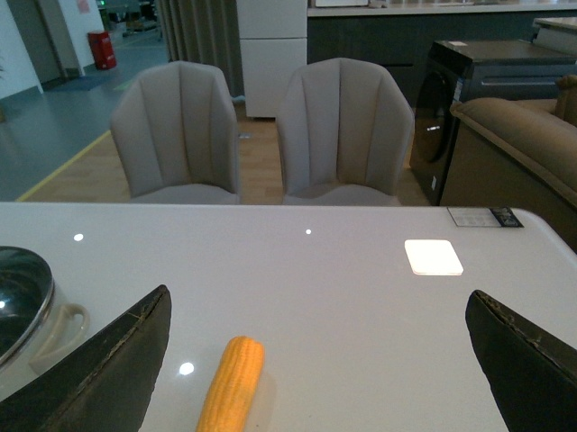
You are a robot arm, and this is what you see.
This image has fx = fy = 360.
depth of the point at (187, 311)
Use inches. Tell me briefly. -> About 21.6 inches from the camera.
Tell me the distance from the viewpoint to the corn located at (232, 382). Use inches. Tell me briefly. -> Around 15.2 inches.
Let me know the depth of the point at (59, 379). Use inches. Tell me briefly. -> The point at (59, 379) sits about 2.6 inches away.
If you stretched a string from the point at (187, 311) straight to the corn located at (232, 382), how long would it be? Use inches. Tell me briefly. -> The distance is about 7.5 inches.
